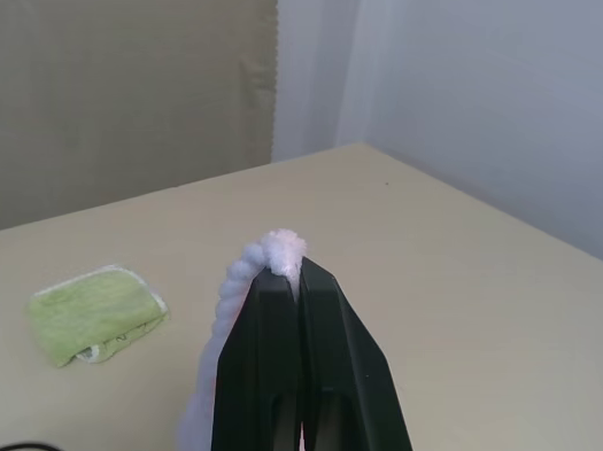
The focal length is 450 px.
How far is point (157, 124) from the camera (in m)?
1.421
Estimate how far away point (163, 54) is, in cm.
131.1
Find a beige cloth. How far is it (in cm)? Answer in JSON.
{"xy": [56, 92], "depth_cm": 121.8}
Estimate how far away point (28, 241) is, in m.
0.757
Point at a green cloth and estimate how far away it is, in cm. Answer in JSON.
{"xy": [90, 316], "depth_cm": 61.2}
